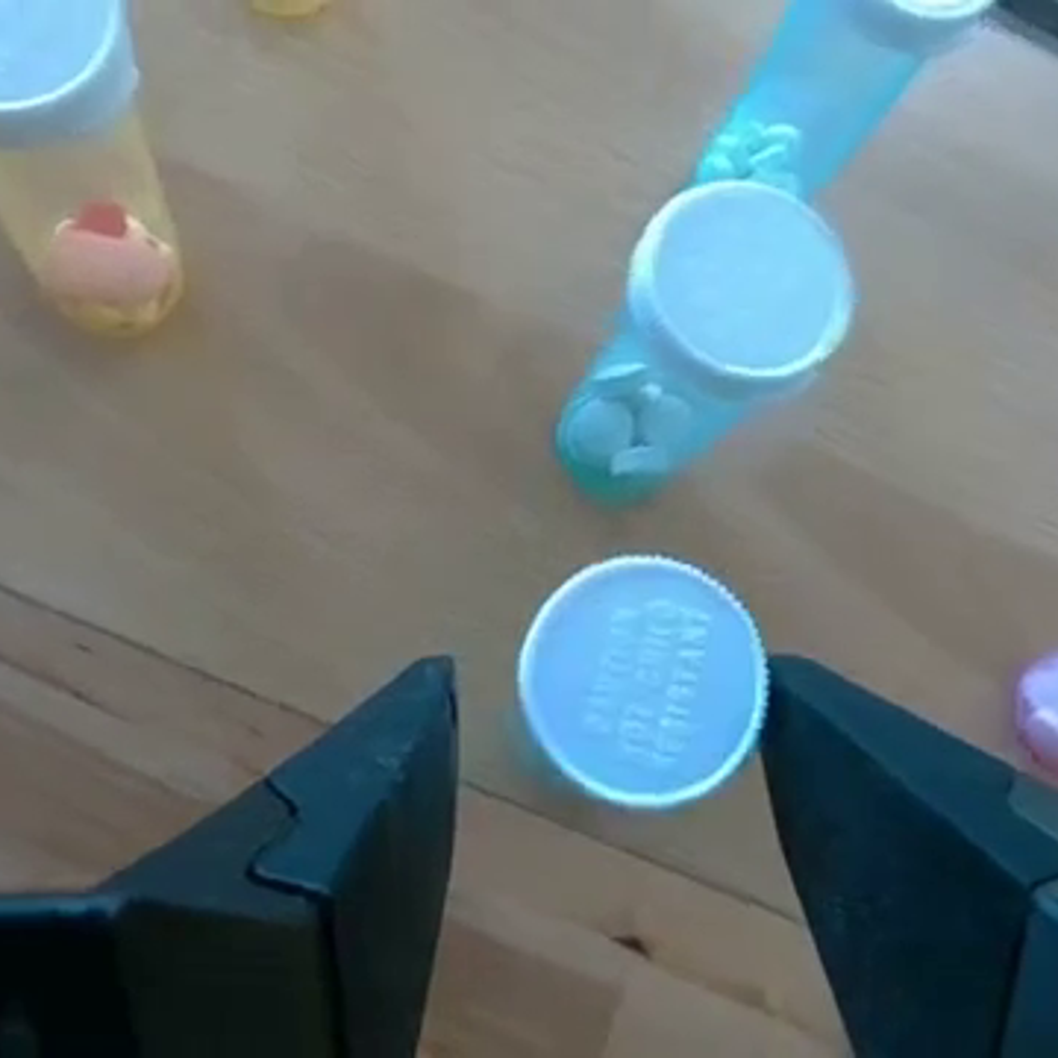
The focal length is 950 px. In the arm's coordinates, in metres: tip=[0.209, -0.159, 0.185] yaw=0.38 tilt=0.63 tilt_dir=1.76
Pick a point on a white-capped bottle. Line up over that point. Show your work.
White-capped bottle: pixel (645, 683)
Spot straight below the gripper: (625, 691)
Offset right in the image ~ -0.001 m
Offset up in the image ~ -0.001 m
Image right, in the arm's axes = (cos(yaw), sin(yaw)) = (cos(0.38), sin(0.38)) = (0.929, 0.371)
Image up, in the arm's axes = (-sin(yaw), cos(yaw)) = (-0.371, 0.929)
Move = offset right * image right + offset up * image up = -0.001 * (0.929, 0.371) + (-0.001) * (-0.371, 0.929) = (-0.001, -0.001) m
Target = tip + move = (0.209, -0.159) + (-0.001, -0.001) = (0.208, -0.160) m
Distance to move = sqrt((-0.001)**2 + (-0.001)**2) = 0.001 m
Lined up before moving (within 0.02 m)? 0.001 < 0.02, so yes
